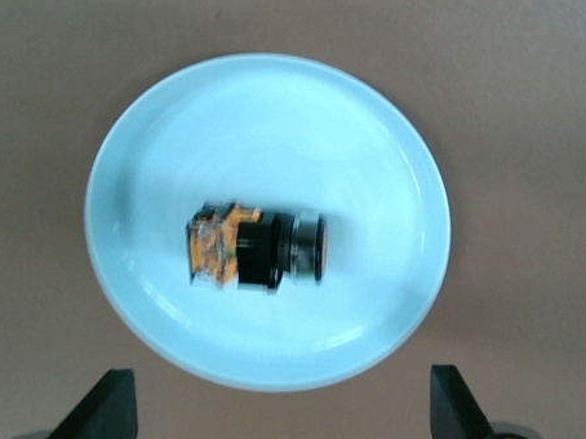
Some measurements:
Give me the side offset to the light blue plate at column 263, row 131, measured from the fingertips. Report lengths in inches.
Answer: 0.7 left
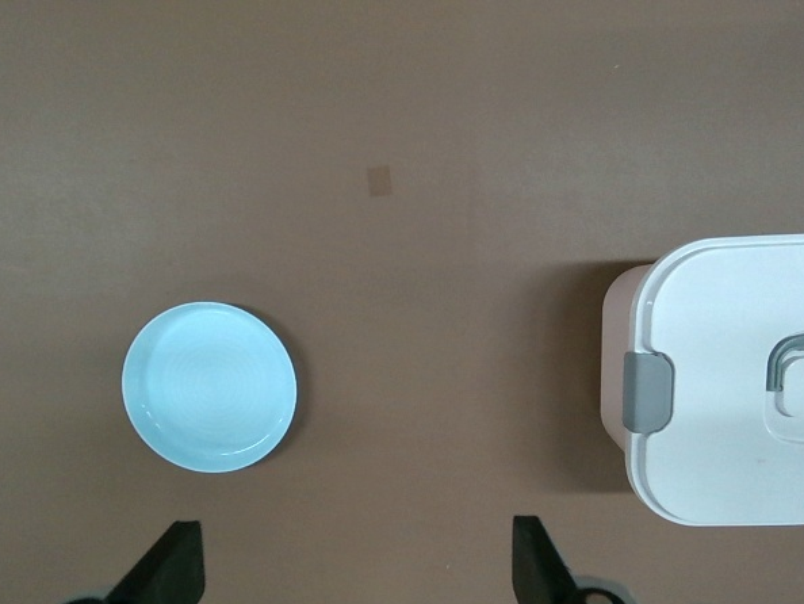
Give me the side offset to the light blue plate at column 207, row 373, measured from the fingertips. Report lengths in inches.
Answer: 7.6 left
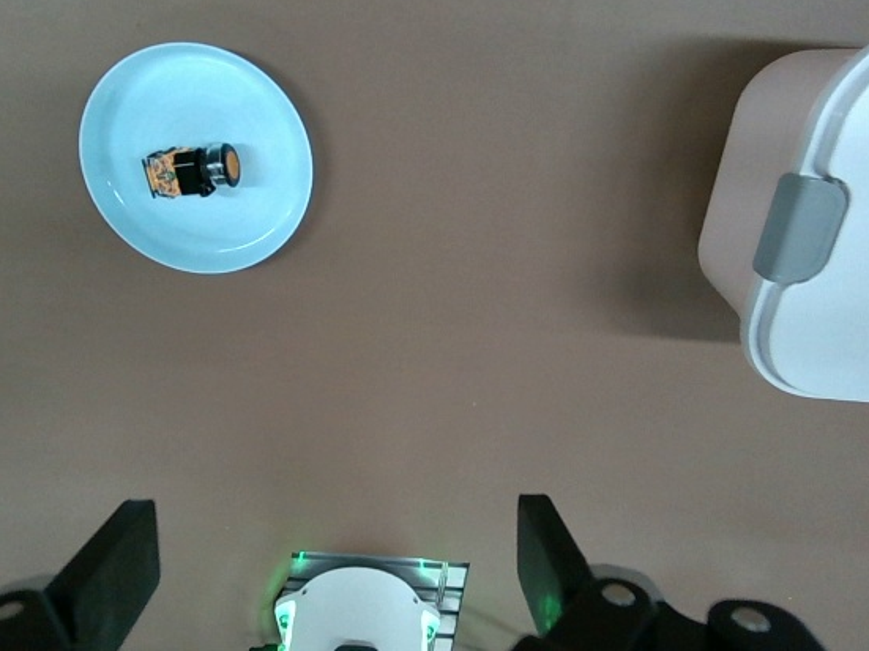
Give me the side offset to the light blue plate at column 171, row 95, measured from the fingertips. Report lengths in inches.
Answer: 6.1 left
